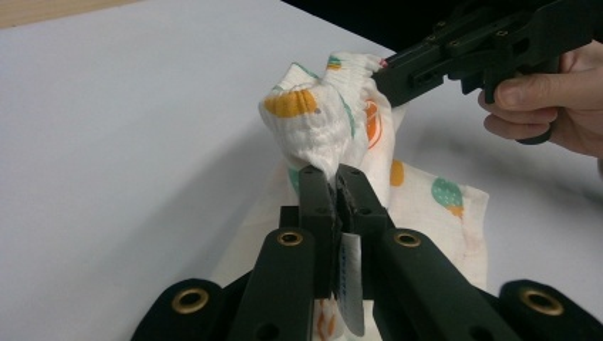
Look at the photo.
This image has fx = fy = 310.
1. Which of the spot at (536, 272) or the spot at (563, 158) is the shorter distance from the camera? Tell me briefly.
The spot at (536, 272), I think.
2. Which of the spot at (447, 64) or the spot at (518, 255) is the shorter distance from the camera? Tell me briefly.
The spot at (447, 64), I think.
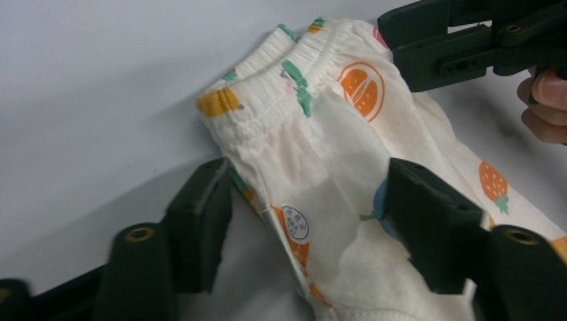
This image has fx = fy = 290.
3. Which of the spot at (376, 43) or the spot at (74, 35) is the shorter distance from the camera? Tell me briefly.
The spot at (74, 35), I think.
